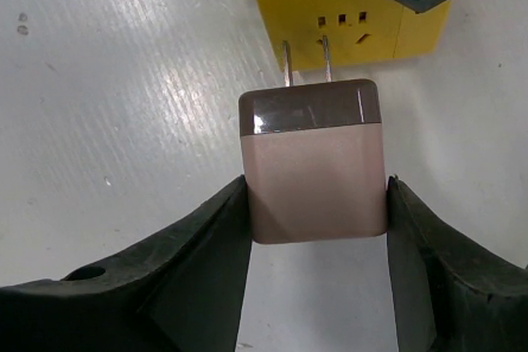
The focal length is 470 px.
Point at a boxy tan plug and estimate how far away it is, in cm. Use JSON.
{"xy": [311, 136], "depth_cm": 12.9}
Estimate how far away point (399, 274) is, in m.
0.113
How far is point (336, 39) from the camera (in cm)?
15.3
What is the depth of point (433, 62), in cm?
19.6
